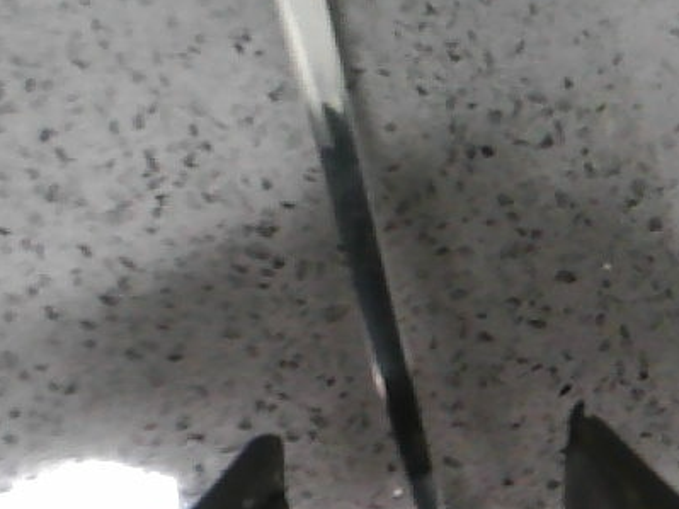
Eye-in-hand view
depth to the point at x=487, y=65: 0.147 m
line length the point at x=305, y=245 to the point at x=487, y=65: 0.045 m
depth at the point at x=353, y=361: 0.149 m
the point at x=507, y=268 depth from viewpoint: 0.149 m
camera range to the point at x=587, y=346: 0.151 m
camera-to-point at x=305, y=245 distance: 0.148 m
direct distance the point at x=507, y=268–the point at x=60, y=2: 0.088 m
